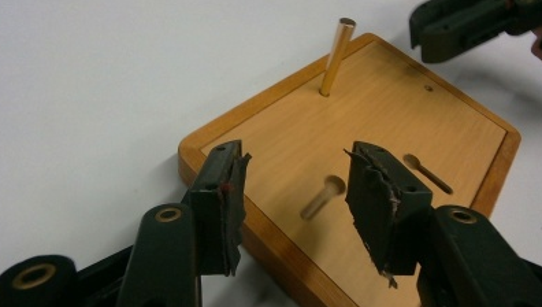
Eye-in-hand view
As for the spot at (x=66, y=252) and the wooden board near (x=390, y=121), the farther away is the wooden board near (x=390, y=121).
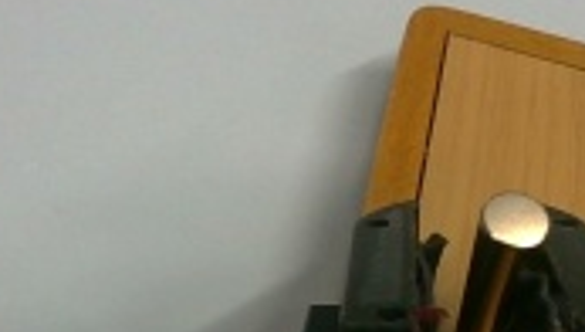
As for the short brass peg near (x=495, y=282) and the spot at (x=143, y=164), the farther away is the spot at (x=143, y=164).
